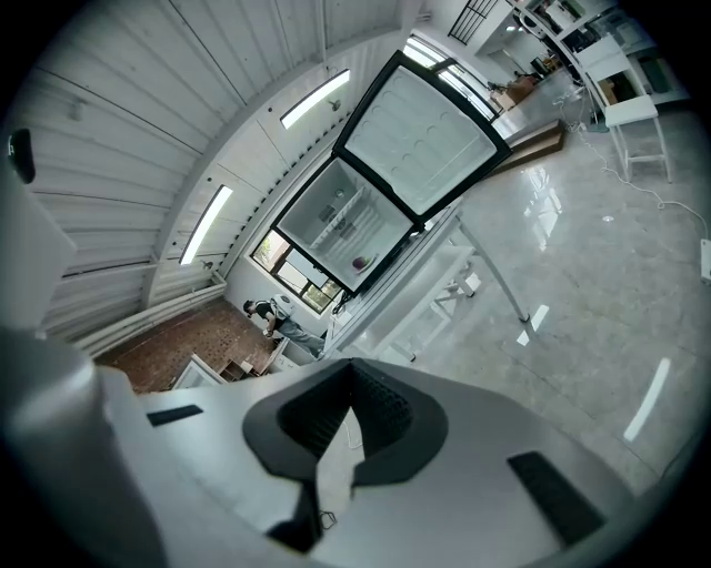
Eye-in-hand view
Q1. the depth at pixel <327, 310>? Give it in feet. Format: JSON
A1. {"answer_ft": 11.6}

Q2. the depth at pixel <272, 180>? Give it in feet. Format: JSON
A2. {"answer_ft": 8.9}

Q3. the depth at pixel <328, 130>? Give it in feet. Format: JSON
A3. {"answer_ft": 9.1}

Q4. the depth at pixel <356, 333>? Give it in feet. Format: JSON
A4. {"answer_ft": 2.0}

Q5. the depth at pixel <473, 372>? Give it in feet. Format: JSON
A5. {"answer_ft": 2.5}

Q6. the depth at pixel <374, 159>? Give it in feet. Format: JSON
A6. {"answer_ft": 1.7}

